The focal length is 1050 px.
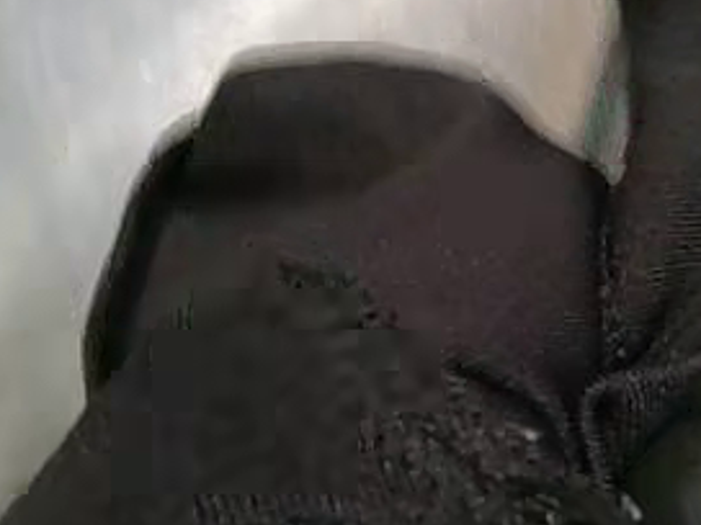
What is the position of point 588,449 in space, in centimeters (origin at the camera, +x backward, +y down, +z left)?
(-6.9, 1.2, -1.6)

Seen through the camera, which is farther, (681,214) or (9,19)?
(9,19)

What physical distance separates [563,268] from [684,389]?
1.3 centimetres

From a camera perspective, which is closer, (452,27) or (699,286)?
(699,286)

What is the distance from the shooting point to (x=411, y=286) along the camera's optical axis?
0.079 metres

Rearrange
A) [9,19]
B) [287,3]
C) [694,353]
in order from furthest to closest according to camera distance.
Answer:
[287,3] > [9,19] > [694,353]

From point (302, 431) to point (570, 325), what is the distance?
0.076ft

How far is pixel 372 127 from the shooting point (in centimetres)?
11.4

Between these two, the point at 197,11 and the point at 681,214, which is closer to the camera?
the point at 681,214

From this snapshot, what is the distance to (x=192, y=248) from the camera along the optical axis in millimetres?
117

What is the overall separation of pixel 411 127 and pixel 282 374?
0.161ft

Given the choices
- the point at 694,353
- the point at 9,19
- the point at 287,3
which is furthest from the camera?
the point at 287,3

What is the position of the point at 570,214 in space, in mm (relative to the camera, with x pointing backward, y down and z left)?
(-85, -4, -18)

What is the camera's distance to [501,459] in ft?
0.203

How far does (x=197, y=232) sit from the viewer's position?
12.0cm

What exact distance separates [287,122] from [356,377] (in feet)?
0.204

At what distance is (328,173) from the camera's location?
0.113 m

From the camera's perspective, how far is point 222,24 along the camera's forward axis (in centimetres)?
22.0

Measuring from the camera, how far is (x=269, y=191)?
11.8 centimetres

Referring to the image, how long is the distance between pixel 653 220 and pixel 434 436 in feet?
0.096

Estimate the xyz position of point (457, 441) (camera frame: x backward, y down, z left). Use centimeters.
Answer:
(-6.2, 1.1, -0.6)

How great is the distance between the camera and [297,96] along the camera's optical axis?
0.125 m
